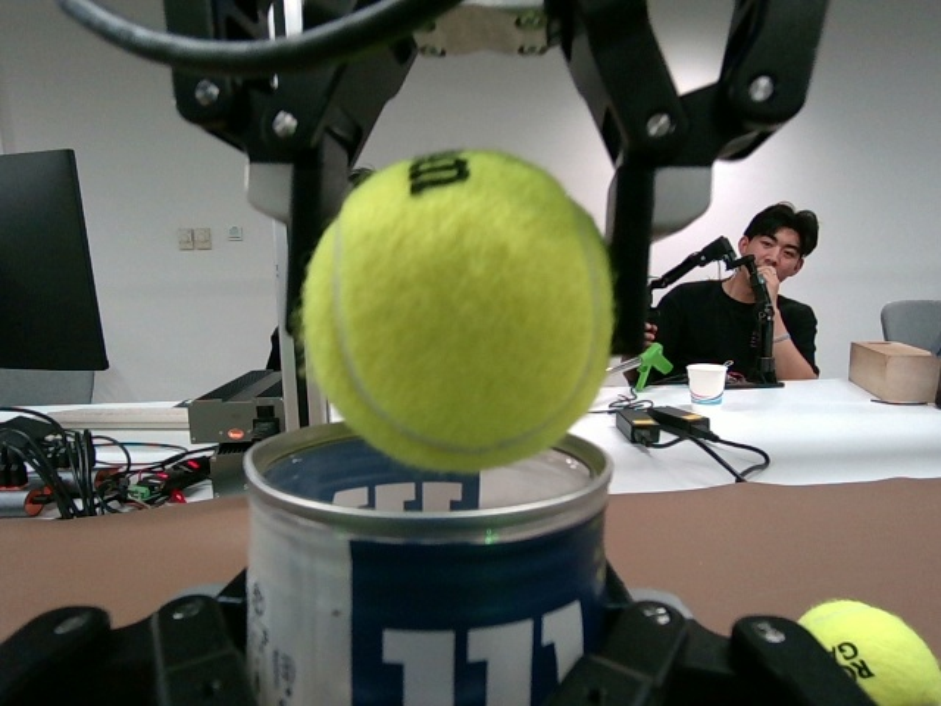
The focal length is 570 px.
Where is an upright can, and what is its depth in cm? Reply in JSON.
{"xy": [427, 589], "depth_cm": 8.7}
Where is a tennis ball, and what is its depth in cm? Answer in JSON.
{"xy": [459, 309], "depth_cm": 9.1}
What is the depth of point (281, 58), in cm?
9.1
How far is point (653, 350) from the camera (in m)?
1.252
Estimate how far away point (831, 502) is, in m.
0.608
